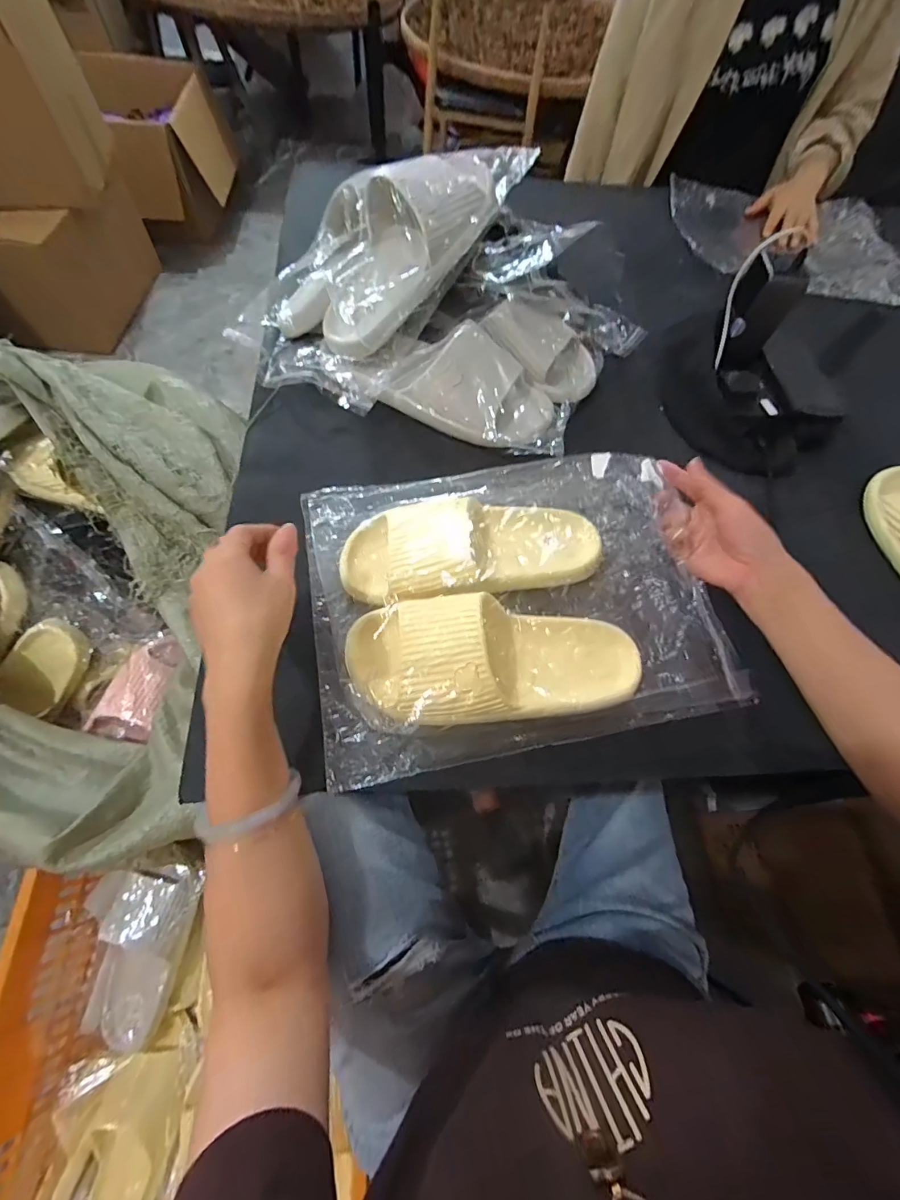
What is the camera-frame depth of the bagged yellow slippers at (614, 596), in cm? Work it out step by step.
Opposite edges: (320, 713), (739, 659)
Real span across the view ≈ 37.9 cm
Span in the image = √((739 - 320)² + (713 - 659)²) = 422 px
Focal length ≈ 450 px
Depth = focal length · real span / span in the image = 450 · 37.9 / 422 = 40.4 cm
